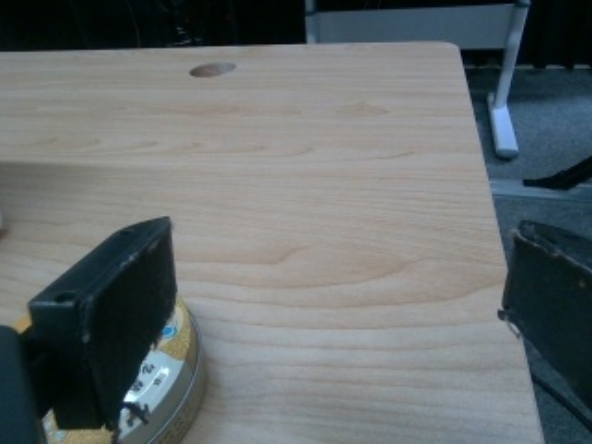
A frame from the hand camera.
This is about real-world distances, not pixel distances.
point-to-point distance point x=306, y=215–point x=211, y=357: 9.2 cm
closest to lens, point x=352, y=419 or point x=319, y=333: point x=352, y=419
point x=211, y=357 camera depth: 15.1 cm
